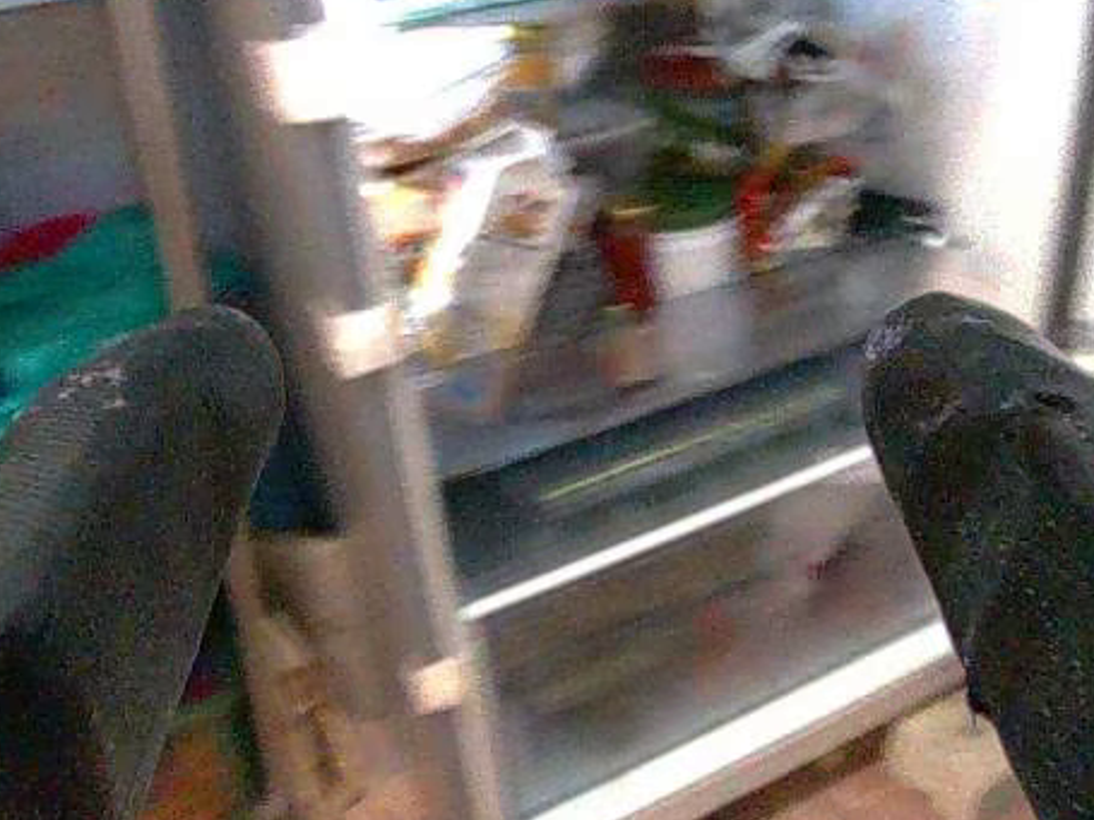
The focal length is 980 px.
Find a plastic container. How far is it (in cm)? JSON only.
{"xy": [688, 260], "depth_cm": 76.2}
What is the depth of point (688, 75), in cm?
83.7
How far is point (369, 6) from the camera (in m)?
0.645
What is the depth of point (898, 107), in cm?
79.6
